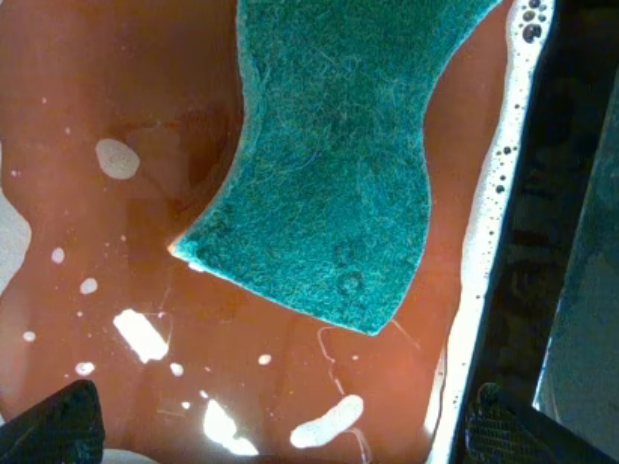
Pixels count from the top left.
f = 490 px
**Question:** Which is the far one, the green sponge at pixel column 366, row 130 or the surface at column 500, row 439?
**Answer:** The green sponge at pixel column 366, row 130, by depth.

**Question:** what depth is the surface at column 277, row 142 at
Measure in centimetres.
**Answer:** Roughly 12.8 cm.

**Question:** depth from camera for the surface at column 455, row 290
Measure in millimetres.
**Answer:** Somewhere near 175 mm.

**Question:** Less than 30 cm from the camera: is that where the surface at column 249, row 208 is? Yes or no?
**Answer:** yes

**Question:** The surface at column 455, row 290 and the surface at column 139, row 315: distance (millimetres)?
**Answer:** That's roughly 108 mm.

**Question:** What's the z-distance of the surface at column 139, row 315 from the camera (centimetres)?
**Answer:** Estimated at 15.6 cm.

